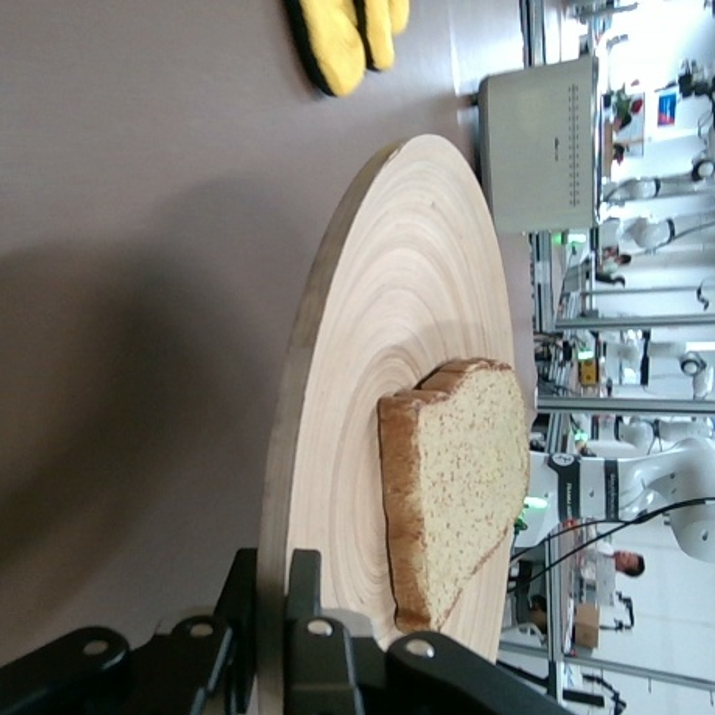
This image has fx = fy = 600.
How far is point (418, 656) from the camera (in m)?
0.107
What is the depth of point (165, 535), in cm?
28.8
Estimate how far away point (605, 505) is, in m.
1.054
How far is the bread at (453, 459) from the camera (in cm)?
30.3
